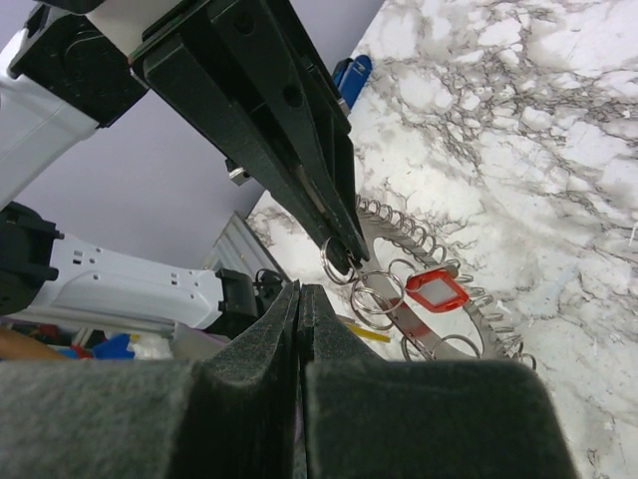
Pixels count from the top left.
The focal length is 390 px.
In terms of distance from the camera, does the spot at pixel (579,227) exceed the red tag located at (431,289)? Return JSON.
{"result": true}
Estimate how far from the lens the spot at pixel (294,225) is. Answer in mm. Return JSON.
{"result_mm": 676}
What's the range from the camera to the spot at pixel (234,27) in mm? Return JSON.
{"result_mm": 148}
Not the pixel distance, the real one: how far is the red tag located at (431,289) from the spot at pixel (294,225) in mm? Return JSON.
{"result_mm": 500}
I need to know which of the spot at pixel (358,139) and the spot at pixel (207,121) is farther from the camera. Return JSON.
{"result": "spot at pixel (358,139)"}
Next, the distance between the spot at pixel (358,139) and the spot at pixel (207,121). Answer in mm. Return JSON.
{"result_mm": 488}
